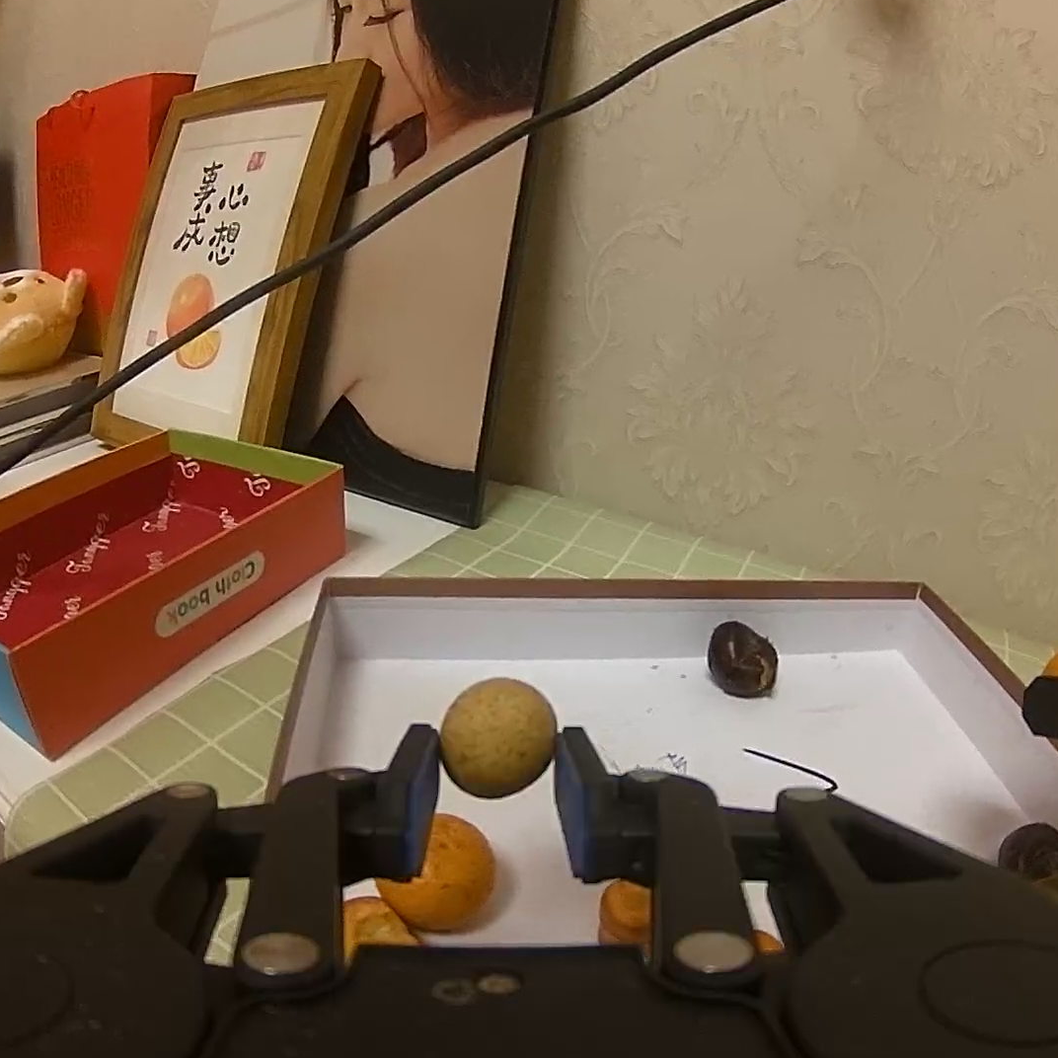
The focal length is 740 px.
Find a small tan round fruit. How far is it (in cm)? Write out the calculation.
Position in the image: (499, 735)
Edge pixels: (498, 677), (498, 798)
Apparent size = 798 - 677 = 121 px
Physical size ≈ 2.6 cm
Distance from the camera = focal length × physical size / apparent size = 740 × 2.6 / 121 = 15.9 cm
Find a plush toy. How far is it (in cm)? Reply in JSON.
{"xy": [1, 319], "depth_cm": 59.1}
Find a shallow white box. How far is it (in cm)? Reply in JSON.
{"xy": [880, 737], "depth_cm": 32.3}
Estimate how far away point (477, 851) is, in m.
0.225
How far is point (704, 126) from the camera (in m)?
0.414
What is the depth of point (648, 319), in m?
0.492
